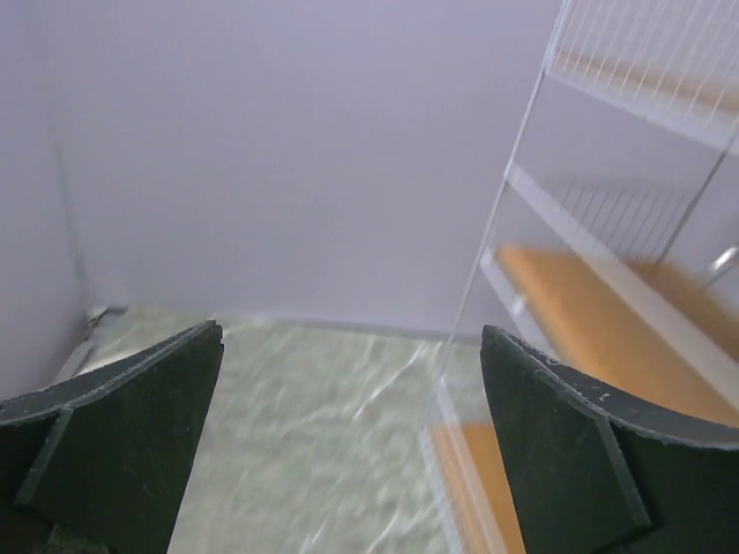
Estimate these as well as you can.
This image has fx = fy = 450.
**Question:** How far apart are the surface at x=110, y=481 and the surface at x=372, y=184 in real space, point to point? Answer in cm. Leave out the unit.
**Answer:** 50.1

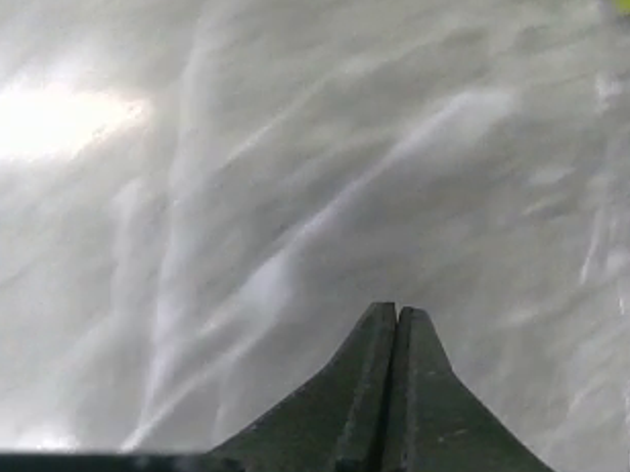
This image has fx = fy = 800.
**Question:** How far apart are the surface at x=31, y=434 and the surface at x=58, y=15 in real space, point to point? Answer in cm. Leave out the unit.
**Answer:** 11.1

